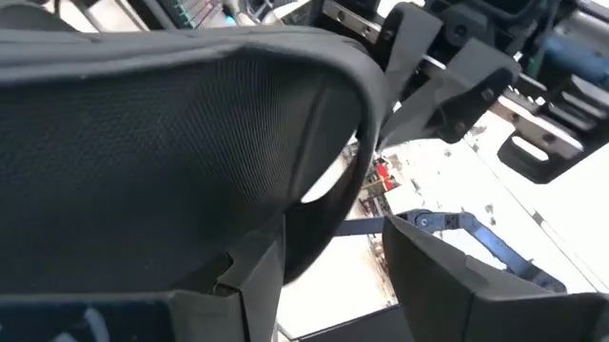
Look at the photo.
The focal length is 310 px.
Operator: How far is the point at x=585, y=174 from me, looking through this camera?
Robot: 286.9 centimetres
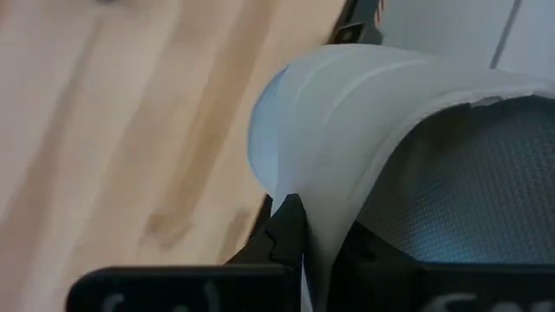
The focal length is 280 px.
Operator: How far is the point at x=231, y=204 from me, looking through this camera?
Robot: 27.8 centimetres
